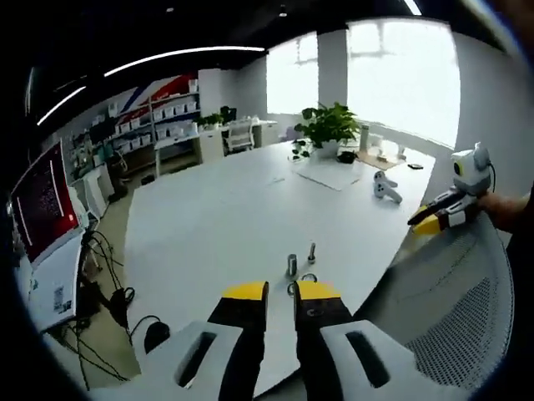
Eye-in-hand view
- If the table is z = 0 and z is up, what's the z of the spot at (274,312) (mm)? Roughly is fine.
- It's 0 millimetres up.
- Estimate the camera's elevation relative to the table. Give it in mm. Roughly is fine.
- The camera is at 341 millimetres.
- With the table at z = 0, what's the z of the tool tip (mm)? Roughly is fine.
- The tips are 233 millimetres up.
